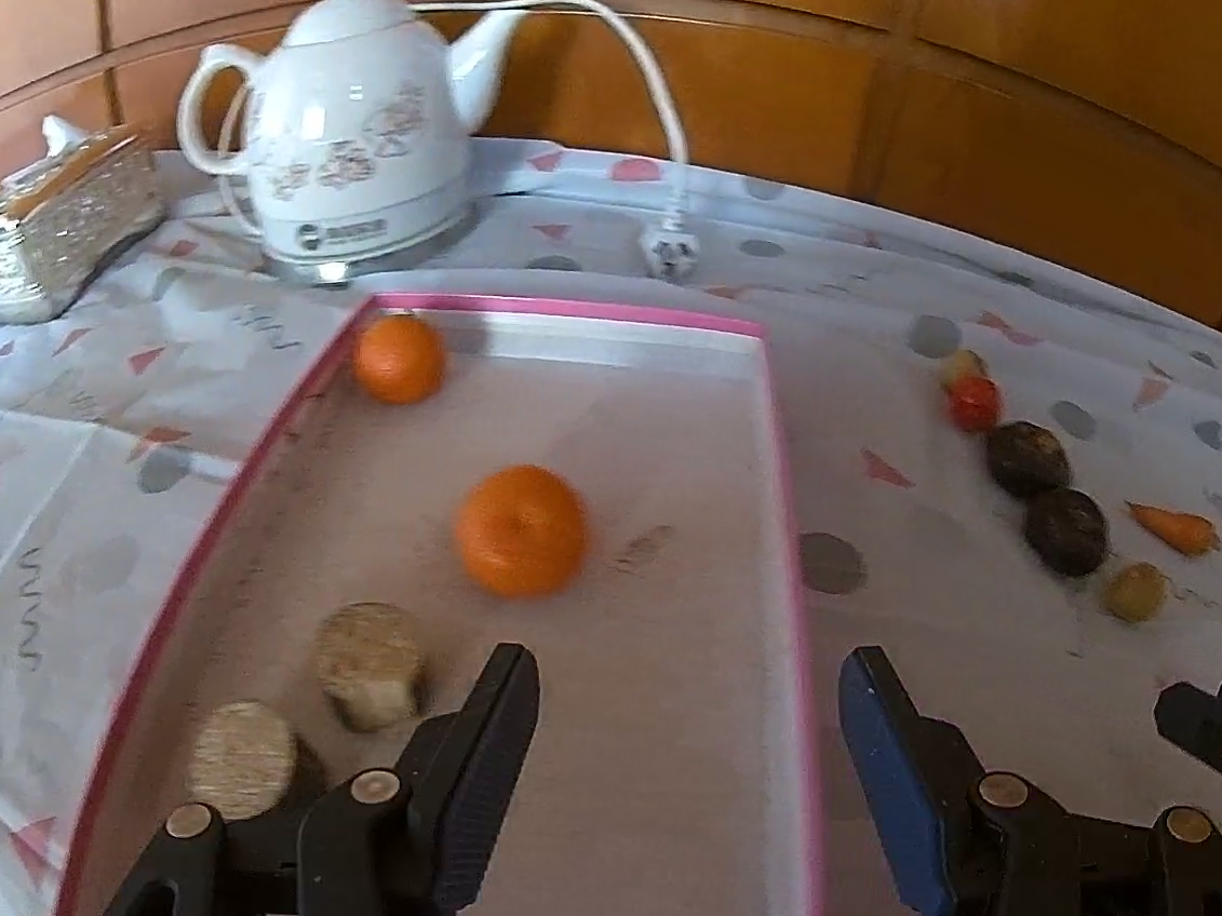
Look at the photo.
A shout from the camera bounces off each object. Which of the orange at pixel column 520, row 521 or the white ceramic kettle sends its echo back quicker?
Answer: The orange.
Which image direction, left or right, takes a centred tool away from the white ceramic kettle?
Answer: Right.
If this photo were flipped top to bottom, which half would the white ceramic kettle appear in, left or right?
Answer: Left.
Sorting items by how far they are from the camera, closest first, does the orange at pixel column 520, row 521 come after the white ceramic kettle?
Answer: No.
